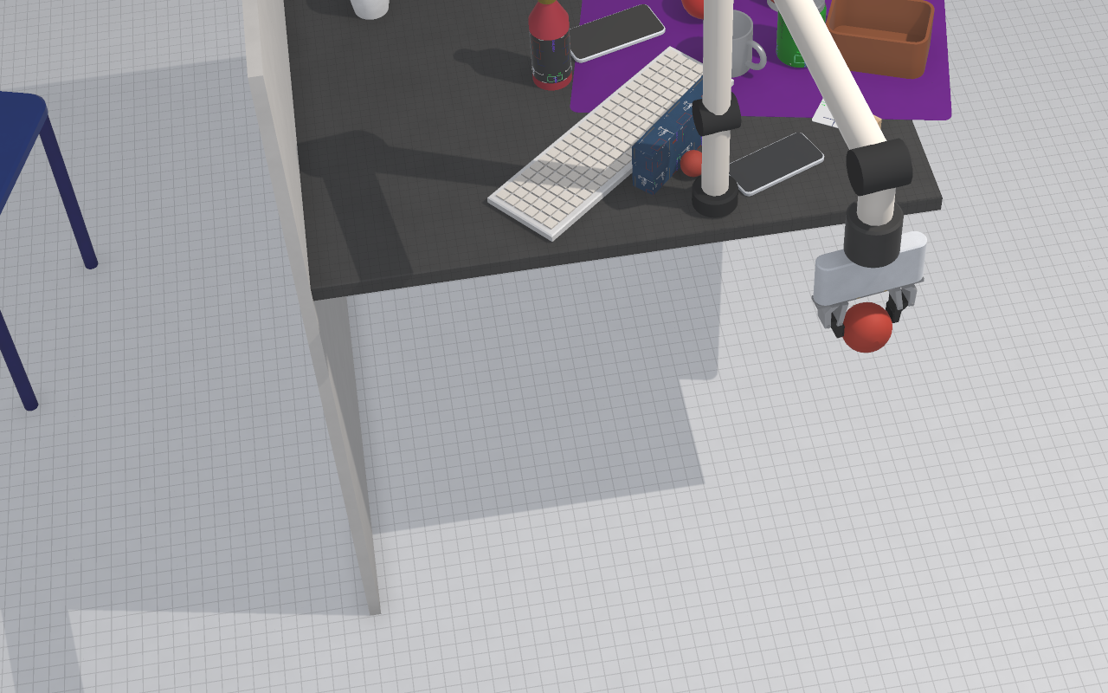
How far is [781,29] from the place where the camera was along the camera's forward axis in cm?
305.9

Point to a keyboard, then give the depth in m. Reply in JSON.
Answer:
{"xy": [595, 149], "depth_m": 2.981}

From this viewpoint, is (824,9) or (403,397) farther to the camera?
(403,397)

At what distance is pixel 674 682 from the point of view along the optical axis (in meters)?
3.39

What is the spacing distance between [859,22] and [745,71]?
0.695ft

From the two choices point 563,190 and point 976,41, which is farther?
point 976,41

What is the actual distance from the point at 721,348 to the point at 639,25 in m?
0.89

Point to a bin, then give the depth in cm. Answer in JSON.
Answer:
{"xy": [883, 35], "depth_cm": 313.5}

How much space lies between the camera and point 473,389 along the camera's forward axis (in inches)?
150.80

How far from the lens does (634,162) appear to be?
2909 mm

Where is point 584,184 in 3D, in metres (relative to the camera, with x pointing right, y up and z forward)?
(0.046, 0.243, 2.934)

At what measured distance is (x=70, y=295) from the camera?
13.270 feet

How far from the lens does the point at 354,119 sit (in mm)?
3077

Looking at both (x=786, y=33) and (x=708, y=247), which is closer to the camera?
(x=786, y=33)

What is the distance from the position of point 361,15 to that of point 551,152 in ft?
1.55

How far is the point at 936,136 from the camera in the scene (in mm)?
4218

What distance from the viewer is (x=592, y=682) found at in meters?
3.40

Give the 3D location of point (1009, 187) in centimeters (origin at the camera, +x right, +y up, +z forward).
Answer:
(96.0, 33.5, 410.9)

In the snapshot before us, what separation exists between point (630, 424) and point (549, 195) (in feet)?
3.04
